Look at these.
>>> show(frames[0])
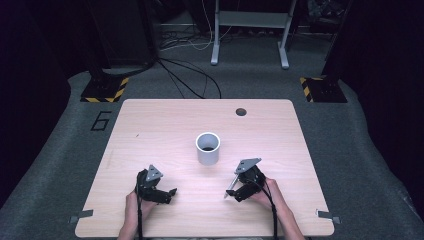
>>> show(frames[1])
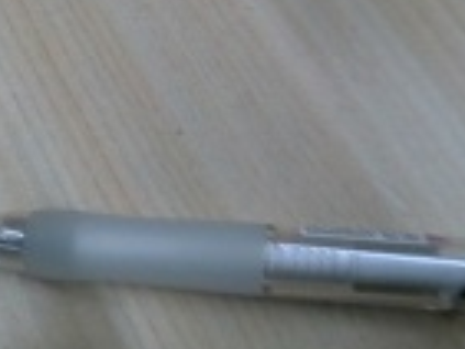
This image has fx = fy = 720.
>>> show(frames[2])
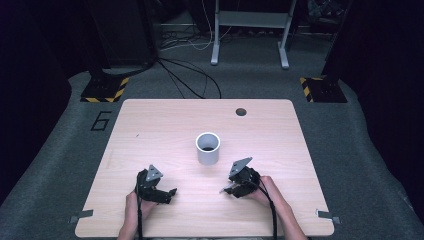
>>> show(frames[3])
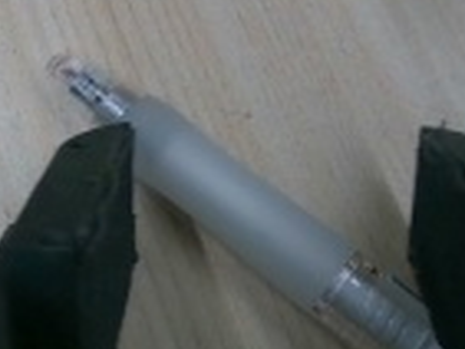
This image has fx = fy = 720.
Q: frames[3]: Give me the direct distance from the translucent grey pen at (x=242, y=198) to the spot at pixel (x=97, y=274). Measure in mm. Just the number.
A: 38
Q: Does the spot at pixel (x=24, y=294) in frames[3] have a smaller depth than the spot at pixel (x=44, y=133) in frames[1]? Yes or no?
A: Yes
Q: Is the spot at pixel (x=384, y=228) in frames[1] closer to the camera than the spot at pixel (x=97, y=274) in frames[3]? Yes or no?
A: No
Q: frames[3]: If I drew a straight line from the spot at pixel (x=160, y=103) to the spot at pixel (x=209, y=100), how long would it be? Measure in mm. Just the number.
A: 8
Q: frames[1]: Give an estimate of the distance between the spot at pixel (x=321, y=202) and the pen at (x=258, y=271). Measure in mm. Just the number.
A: 20
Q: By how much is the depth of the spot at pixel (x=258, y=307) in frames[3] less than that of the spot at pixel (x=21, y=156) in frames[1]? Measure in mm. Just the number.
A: 20
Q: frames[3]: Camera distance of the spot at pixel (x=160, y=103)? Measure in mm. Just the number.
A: 116
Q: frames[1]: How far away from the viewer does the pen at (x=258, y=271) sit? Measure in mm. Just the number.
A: 117
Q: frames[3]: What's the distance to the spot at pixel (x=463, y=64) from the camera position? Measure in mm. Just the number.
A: 121
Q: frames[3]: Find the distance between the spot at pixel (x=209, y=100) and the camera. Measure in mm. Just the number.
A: 119
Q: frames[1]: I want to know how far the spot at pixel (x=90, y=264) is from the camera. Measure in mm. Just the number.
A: 118
